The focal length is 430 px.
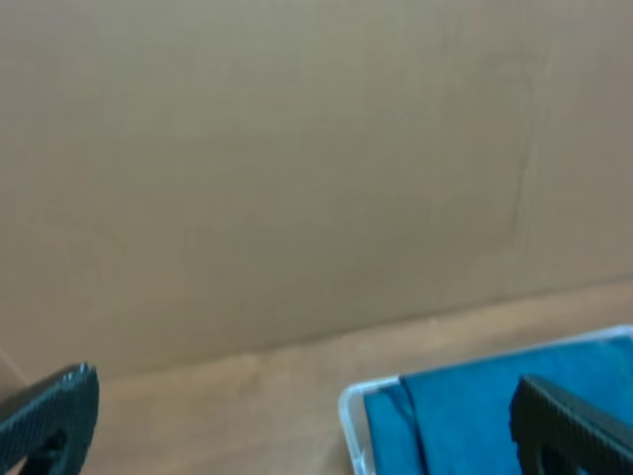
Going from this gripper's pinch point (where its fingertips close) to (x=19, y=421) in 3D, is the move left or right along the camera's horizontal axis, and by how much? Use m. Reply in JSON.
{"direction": "left", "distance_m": 0.045}

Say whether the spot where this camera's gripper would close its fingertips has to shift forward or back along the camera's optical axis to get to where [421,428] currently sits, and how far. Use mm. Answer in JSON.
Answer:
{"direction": "forward", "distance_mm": 338}

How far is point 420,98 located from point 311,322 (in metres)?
0.386

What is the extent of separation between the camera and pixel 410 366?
26.45 inches

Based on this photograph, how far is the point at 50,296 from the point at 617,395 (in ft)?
2.341

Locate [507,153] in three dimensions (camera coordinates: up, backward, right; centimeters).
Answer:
(11.2, -58.0, 25.5)

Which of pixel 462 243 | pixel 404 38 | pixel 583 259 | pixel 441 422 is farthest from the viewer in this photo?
pixel 583 259

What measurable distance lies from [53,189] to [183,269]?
0.629ft

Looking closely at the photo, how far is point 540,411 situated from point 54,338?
28.36 inches

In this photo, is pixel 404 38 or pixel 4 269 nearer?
pixel 404 38

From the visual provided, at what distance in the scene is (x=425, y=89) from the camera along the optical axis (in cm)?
50.5

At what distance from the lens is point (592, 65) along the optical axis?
0.526m

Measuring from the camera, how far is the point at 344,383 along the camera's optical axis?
660 millimetres

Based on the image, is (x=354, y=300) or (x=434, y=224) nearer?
(x=434, y=224)

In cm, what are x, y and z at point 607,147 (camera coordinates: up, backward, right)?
(12.6, -60.4, 40.4)

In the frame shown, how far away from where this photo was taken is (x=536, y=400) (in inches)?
3.40

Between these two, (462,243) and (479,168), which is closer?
(479,168)

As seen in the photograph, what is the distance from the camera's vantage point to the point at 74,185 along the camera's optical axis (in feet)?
1.629

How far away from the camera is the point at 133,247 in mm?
563

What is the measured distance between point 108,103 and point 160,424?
46.4 centimetres

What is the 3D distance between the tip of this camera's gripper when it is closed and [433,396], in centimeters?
40.5

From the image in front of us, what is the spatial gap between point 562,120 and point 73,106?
1.941 ft

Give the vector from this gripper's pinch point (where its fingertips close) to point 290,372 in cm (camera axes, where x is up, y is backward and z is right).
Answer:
(-18.2, -58.9, -3.8)

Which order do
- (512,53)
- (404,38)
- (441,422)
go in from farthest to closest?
1. (512,53)
2. (404,38)
3. (441,422)

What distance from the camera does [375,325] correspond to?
739 mm

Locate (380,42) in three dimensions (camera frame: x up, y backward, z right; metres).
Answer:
(0.211, -0.465, 0.069)

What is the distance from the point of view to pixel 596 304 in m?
0.730
